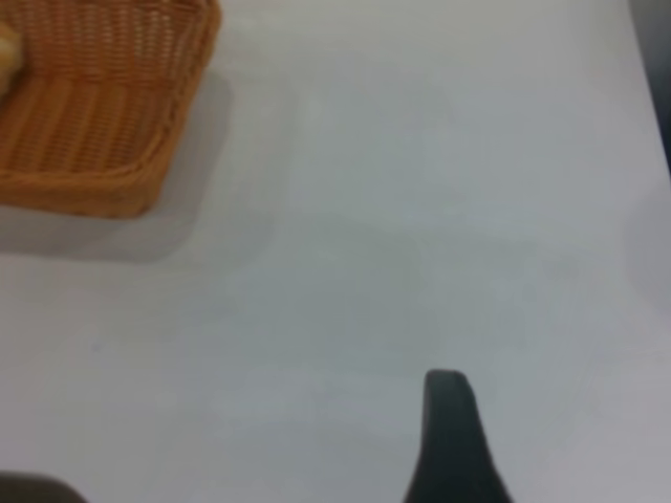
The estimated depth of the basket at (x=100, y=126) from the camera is 20.4 inches.
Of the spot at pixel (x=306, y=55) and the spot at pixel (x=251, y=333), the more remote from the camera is the spot at pixel (x=306, y=55).
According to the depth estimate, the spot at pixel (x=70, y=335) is 17.4 inches from the camera.
